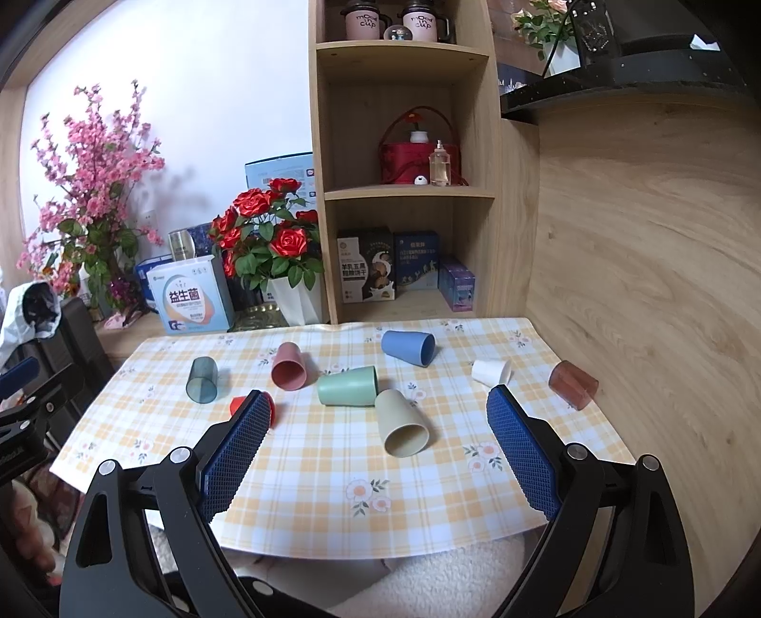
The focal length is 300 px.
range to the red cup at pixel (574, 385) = 465 mm
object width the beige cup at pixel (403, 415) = 71 mm
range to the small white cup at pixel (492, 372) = 523 mm
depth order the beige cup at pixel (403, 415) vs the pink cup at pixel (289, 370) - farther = the pink cup
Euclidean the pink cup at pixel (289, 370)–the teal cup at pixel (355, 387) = 186 mm
